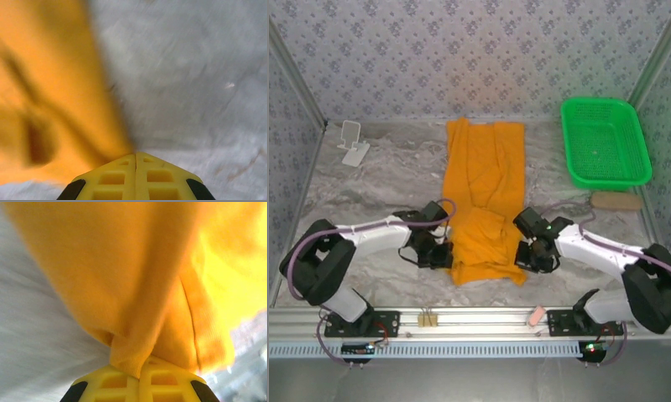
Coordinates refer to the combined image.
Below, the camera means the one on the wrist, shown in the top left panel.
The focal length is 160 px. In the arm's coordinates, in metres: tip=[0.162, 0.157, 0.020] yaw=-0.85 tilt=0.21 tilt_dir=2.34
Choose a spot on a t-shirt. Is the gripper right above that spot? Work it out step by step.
T-shirt: at (46, 96)
Going straight down, the gripper lands at: (139, 148)
Error right in the image ≈ -0.053 m
Error up in the image ≈ 0.035 m
Image right, in the arm's axes = (cos(yaw), sin(yaw)) = (cos(-0.85), sin(-0.85)) = (0.660, -0.751)
Image up, in the arm's axes = (-sin(yaw), cos(yaw)) = (0.751, 0.660)
Move = error right × image right + error up × image up = -0.053 × (0.660, -0.751) + 0.035 × (0.751, 0.660) = (-0.009, 0.063) m
Goal = tip + move = (0.162, 0.157) + (-0.009, 0.063) = (0.153, 0.220) m
Length of the move = √((-0.009)² + 0.063²) = 0.064 m
Lined up (within 0.02 m)? 0.064 ≥ 0.02, so no
